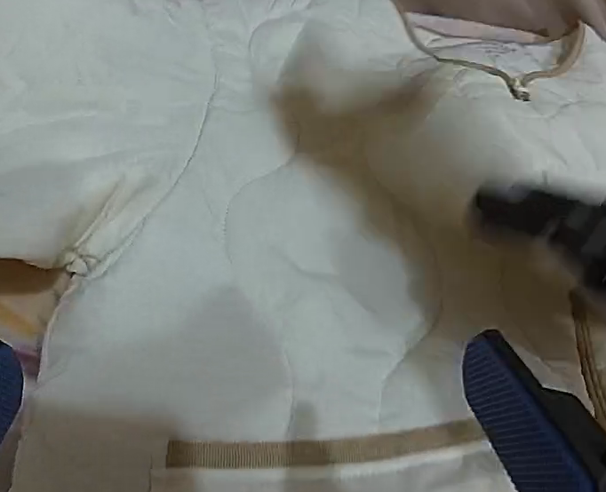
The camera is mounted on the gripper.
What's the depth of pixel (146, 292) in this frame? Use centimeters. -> about 23 centimeters
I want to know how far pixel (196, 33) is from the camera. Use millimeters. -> about 336 millimeters
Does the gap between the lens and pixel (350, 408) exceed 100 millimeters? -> yes
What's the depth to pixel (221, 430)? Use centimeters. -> about 21 centimeters
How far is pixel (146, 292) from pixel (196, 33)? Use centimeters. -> about 19 centimeters
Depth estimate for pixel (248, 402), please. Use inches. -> about 9 inches
